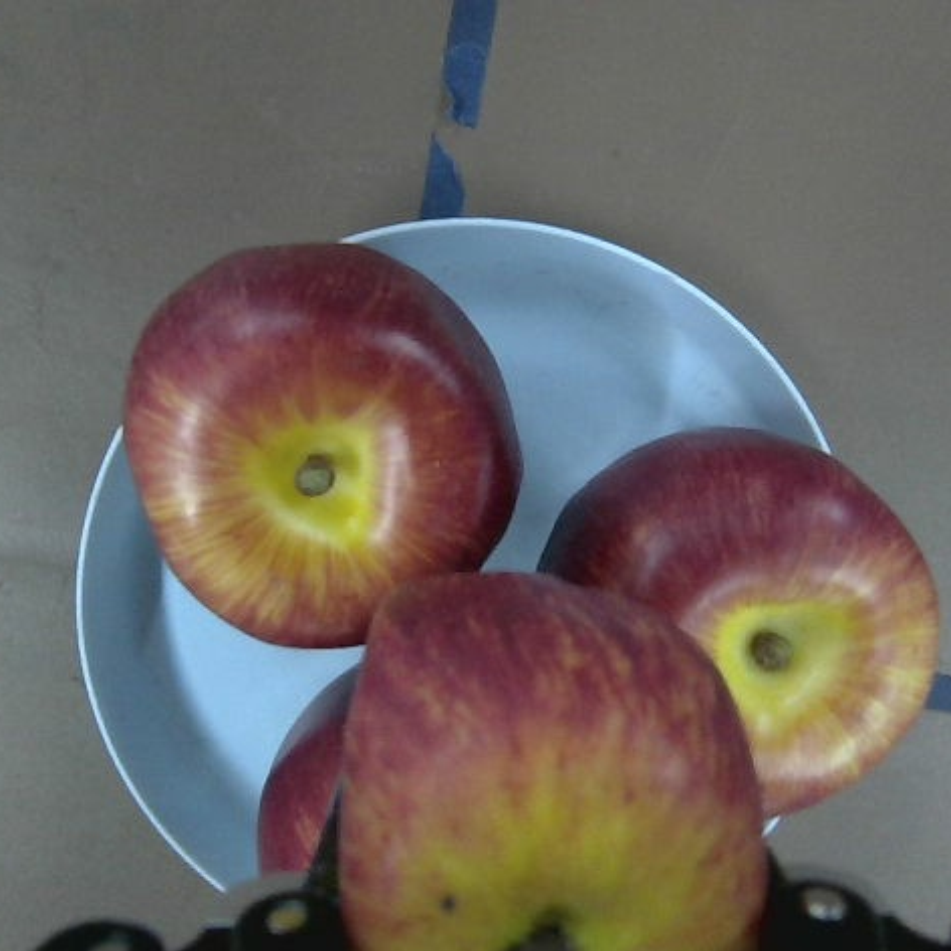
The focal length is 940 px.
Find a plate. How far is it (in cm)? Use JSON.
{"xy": [613, 351], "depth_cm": 22.5}
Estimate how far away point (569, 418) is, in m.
0.228
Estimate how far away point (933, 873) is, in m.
0.258
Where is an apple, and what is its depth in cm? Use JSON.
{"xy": [323, 438], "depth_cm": 16.1}
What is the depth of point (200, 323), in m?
0.160
